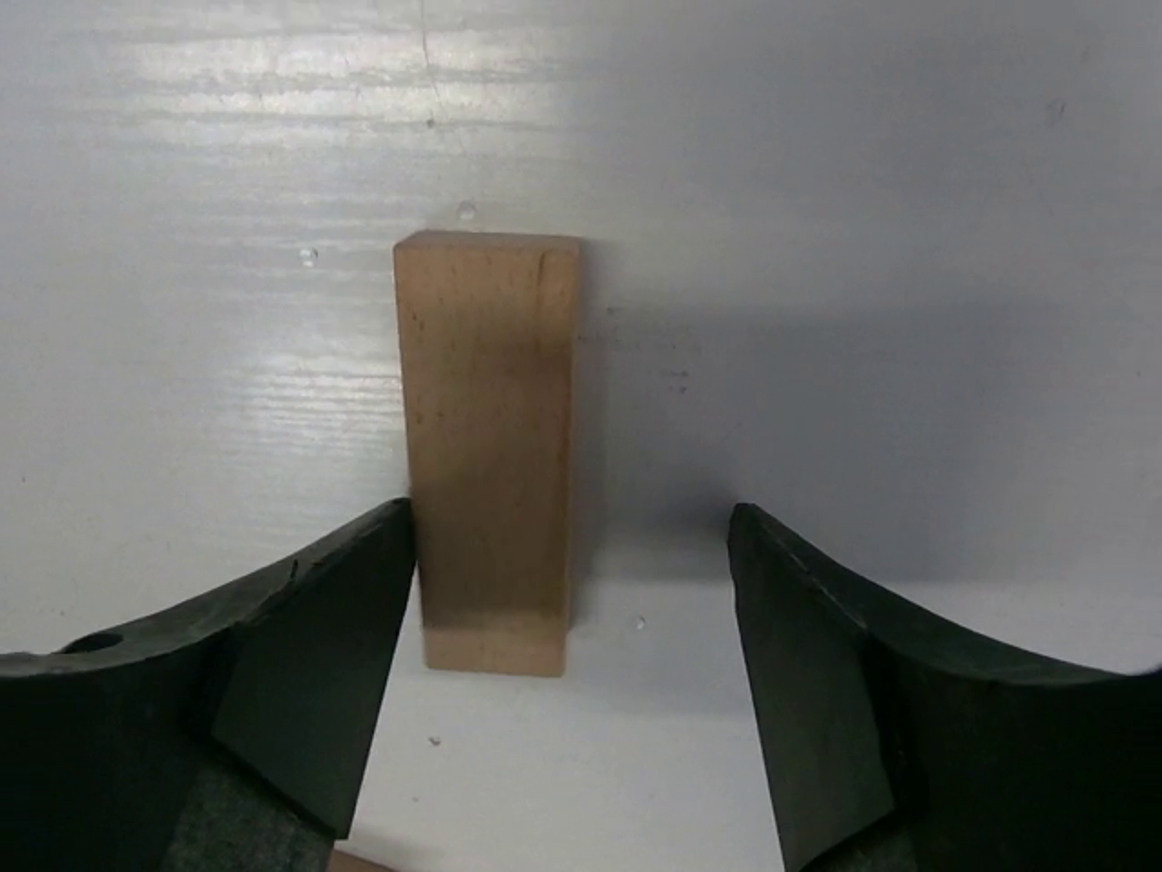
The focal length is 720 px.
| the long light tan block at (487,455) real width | 30 millimetres |
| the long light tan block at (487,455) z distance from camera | 130 millimetres |
